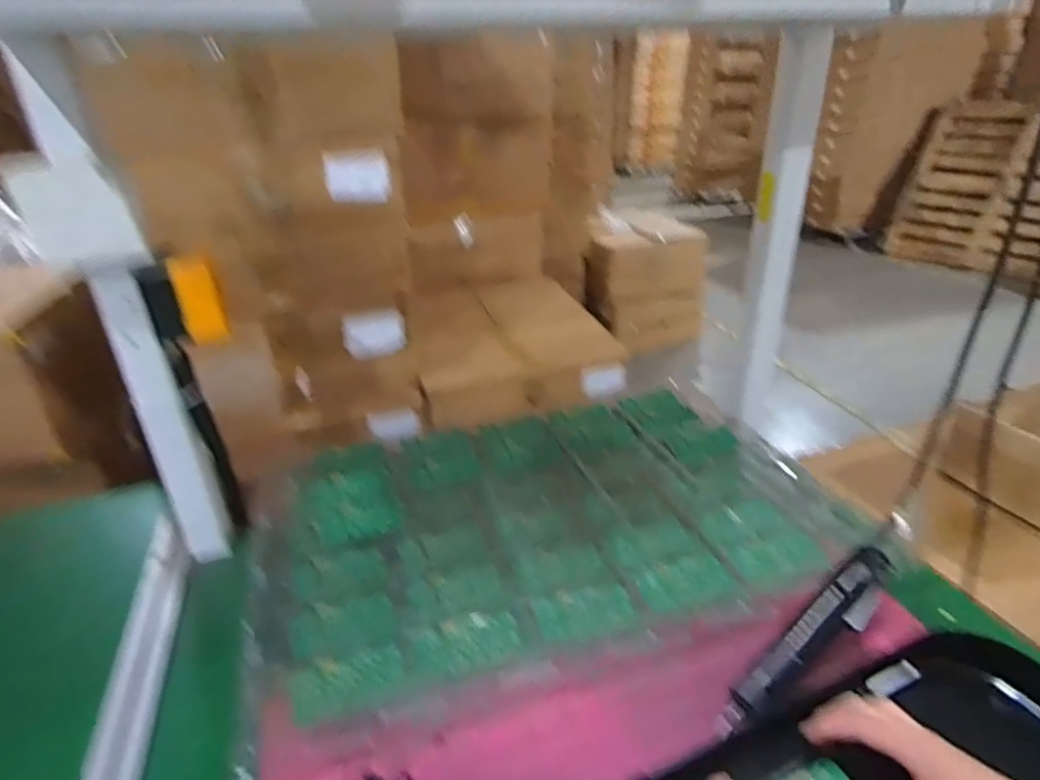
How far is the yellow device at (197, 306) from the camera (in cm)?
59.0
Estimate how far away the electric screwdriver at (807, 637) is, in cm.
54.4
